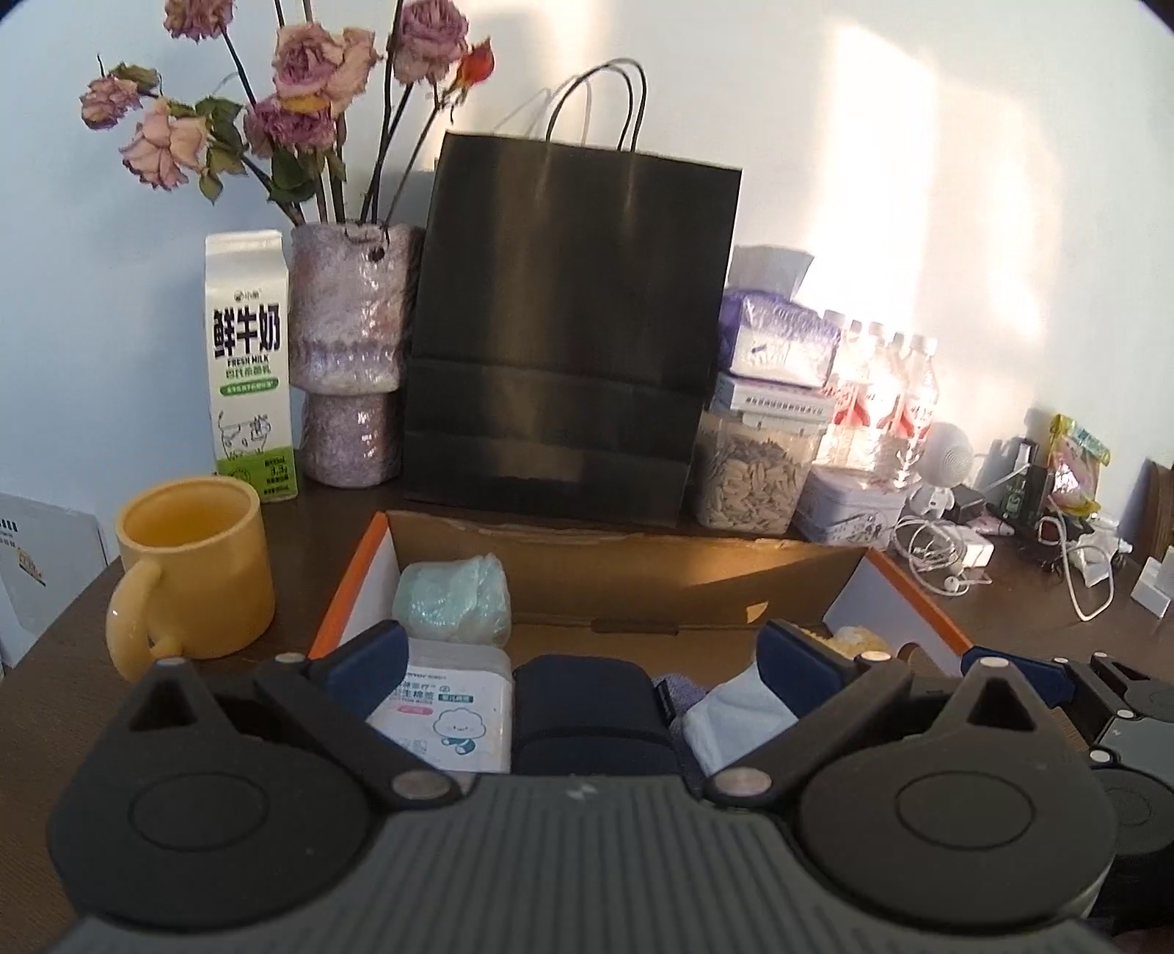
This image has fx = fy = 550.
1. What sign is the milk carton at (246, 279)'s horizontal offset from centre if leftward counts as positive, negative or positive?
Positive.
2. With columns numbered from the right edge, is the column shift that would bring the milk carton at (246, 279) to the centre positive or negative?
Negative.
